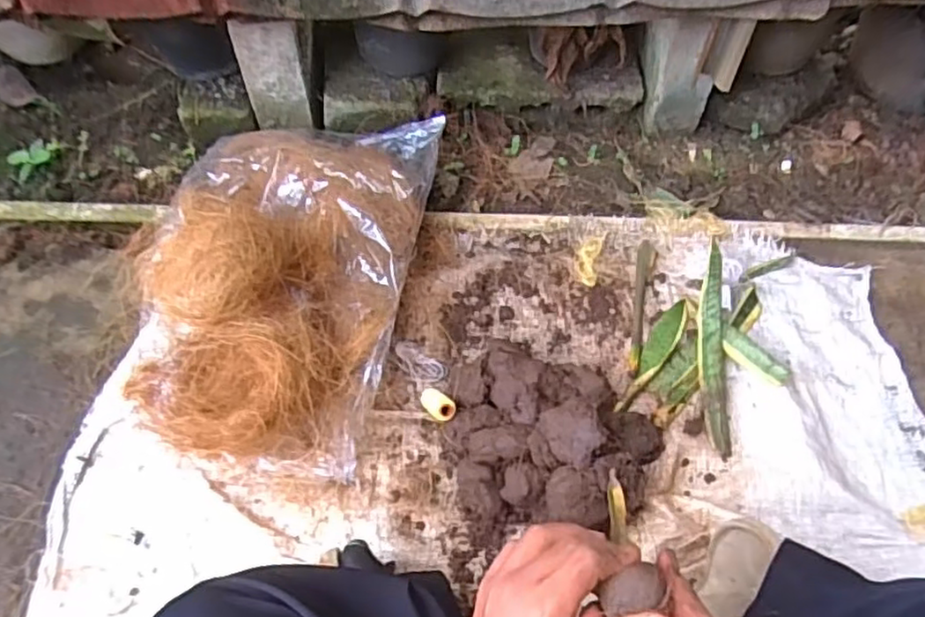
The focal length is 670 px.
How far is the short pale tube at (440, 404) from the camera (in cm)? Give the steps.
Edges: (421, 392), (453, 417)
True span ≈ 4.4 cm
Apparent span = sqrt((453 - 421)^2 + (417 - 392)^2) = 41 px
Depth = focal length * true span / apparent span = 670 * 4.4 / 41 = 71.9 cm
